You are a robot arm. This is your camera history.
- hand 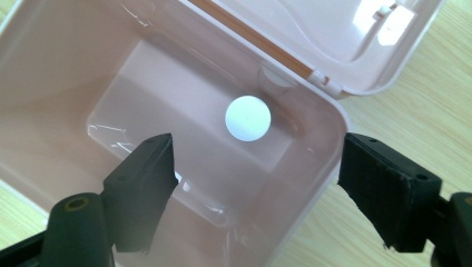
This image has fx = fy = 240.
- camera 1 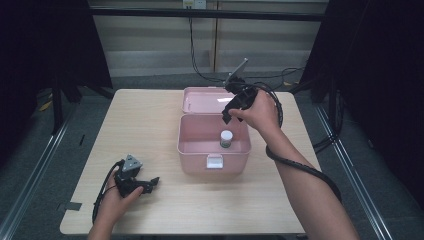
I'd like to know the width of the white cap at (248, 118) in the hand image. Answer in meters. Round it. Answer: 0.04 m
